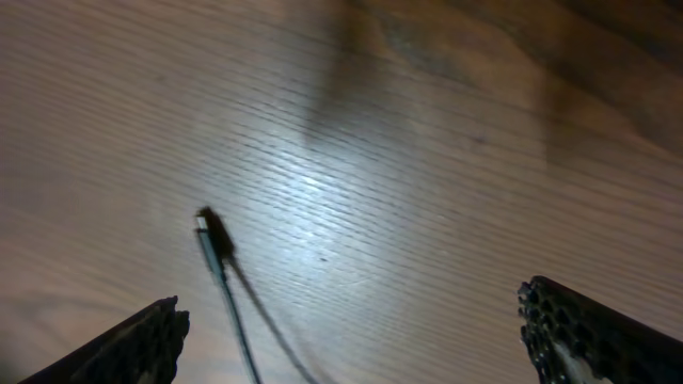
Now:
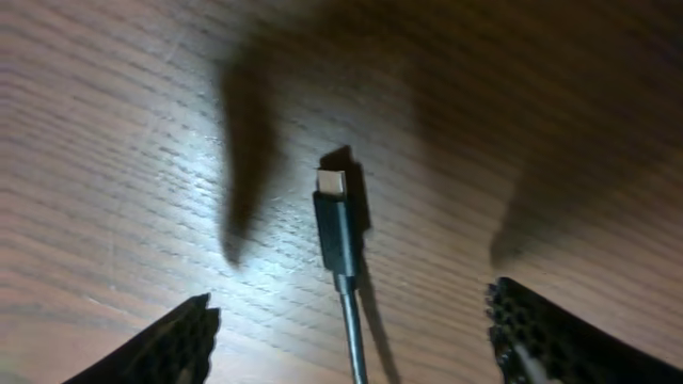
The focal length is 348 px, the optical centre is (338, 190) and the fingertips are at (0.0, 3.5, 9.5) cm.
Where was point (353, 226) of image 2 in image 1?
[218, 249]
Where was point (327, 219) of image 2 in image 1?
[202, 244]
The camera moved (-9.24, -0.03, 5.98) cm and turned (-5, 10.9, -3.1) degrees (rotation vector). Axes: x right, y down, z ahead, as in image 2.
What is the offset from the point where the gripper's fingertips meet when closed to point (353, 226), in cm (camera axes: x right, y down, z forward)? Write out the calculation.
Match in image 1: (218, 249)
Lens distortion: small
Corrected for the turn = (218, 249) rotated by (5, -10.9, 3.1) degrees = (137, 213)
Shift in x = 137 - 353 = -216 px
Pixels from centre = 137 - 338 = -201 px
Depth = (focal length · move right - pixels from centre · move ahead) / shift = (348 · (-9.24) - (-201) · 5.98) / (-216) = (-3215.52 - (-1201.98)) / (-216) = -2013.54 / (-216) = 9.3 cm
Right of the camera = (x - centre x) · depth / focal length = (353 - 338) · 9.3 / 348 = 0.4 cm
Down from the camera = (y - centre y) · depth / focal length = (226 - 190) · 9.3 / 348 = 1.0 cm
From the fingertips = (right, down, depth) - fingertips = (0.4, 1.0, 9.3) - (0.0, 3.5, 9.5) = (0.4, -2.5, -0.2) cm
Would closing now pinch that exact spot? no
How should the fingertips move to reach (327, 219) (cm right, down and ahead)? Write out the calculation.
Match in image 1: (202, 244)
Lens distortion: small
Corrected for the turn = (202, 244) rotated by (5, -10.9, 3.1) degrees = (118, 207)
Shift in x = 118 - 327 = -209 px
Pixels from centre = 118 - 338 = -220 px
Depth = (focal length · move right - pixels from centre · move ahead) / shift = (348 · (-9.24) - (-220) · 5.98) / (-209) = (-3215.52 - (-1315.6)) / (-209) = -1899.92 / (-209) = 9.1 cm
Right of the camera = (x - centre x) · depth / focal length = (327 - 338) · 9.1 / 348 = -0.3 cm
Down from the camera = (y - centre y) · depth / focal length = (219 - 190) · 9.1 / 348 = 0.8 cm
From the fingertips = (right, down, depth) - fingertips = (-0.3, 0.8, 9.1) - (0.0, 3.5, 9.5) = (-0.3, -2.7, -0.4) cm
Would closing now pinch that exact spot? no
